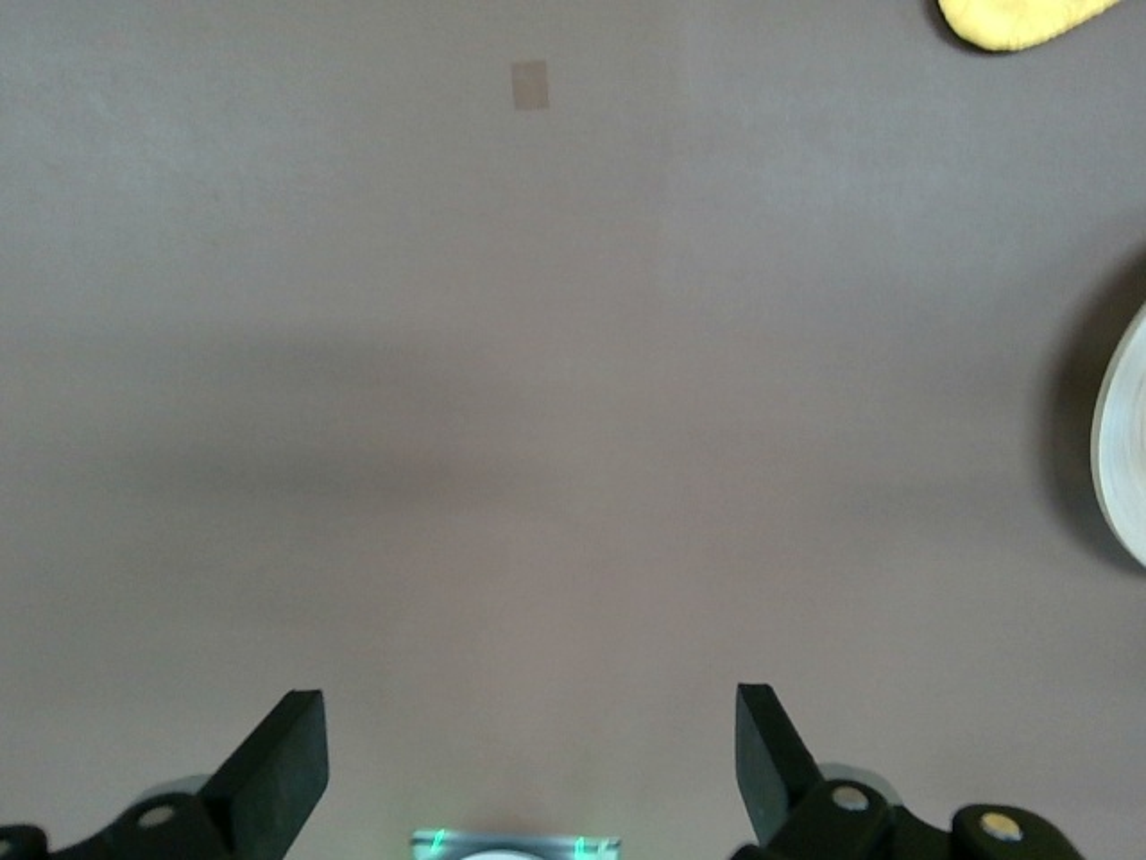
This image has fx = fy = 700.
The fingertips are 36.7 cm off the work surface.
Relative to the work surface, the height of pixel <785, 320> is 0.0 cm.
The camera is 50.7 cm above the work surface.
